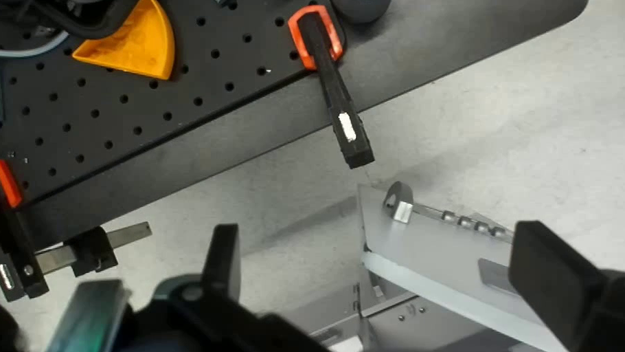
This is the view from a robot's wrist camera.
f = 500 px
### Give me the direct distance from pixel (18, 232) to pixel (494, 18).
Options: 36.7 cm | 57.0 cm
36.7 cm

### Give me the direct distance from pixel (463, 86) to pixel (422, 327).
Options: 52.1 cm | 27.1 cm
52.1 cm

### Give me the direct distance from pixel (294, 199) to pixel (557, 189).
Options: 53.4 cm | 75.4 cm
53.4 cm

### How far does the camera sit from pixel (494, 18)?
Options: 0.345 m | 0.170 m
0.345 m

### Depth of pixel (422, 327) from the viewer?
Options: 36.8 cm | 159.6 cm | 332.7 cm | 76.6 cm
76.6 cm

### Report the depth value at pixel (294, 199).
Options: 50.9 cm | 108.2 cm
108.2 cm

